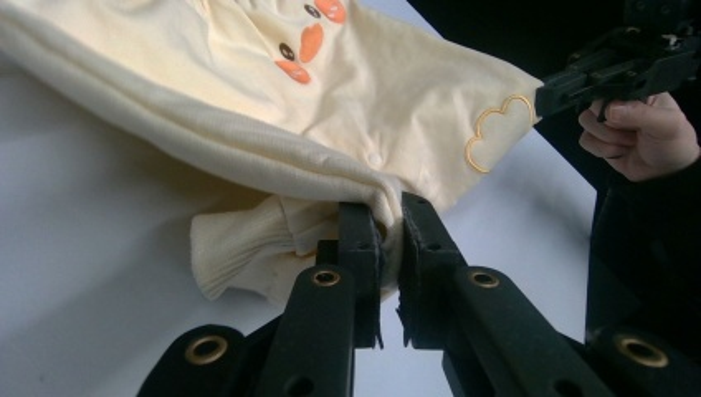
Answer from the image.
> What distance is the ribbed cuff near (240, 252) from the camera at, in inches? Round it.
6 inches
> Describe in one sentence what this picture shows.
Black gripper jaws pinch the edge of a cream-coloured garment with orange designs on a white surface, while a hand at the right works another black gripper holding a different part of it.
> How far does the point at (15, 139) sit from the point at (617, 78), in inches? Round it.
15 inches
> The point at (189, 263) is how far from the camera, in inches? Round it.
7 inches
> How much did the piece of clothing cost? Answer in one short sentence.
The photo doesn't show what it cost.
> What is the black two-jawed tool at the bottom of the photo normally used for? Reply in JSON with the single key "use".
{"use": "gripping and holding objects"}
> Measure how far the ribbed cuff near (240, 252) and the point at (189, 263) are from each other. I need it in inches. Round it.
2 inches
